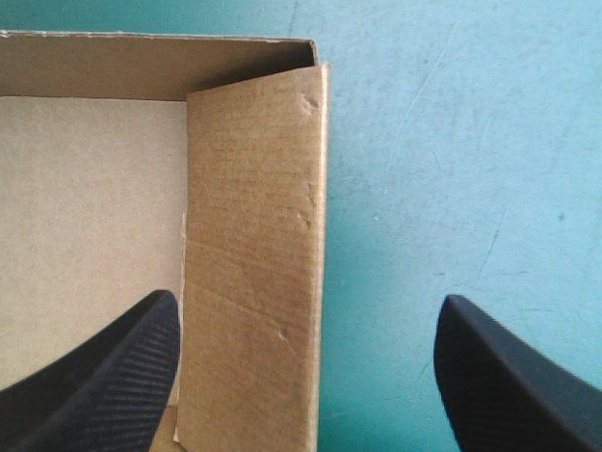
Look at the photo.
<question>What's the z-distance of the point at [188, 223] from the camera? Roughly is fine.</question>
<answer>About 10 inches.</answer>
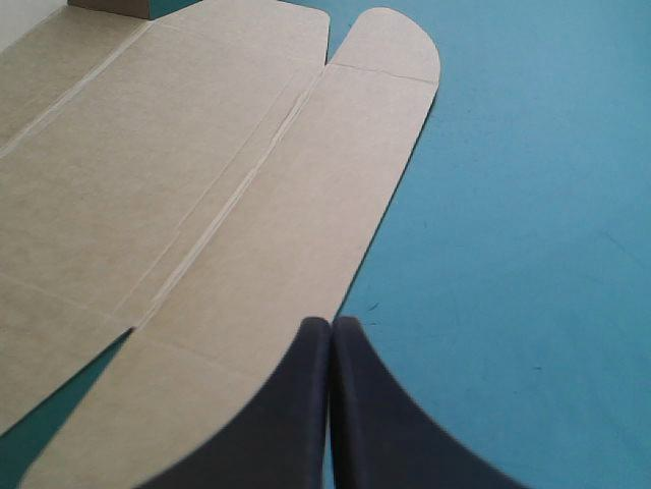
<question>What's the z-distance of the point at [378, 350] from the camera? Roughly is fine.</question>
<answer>About 10 inches.</answer>
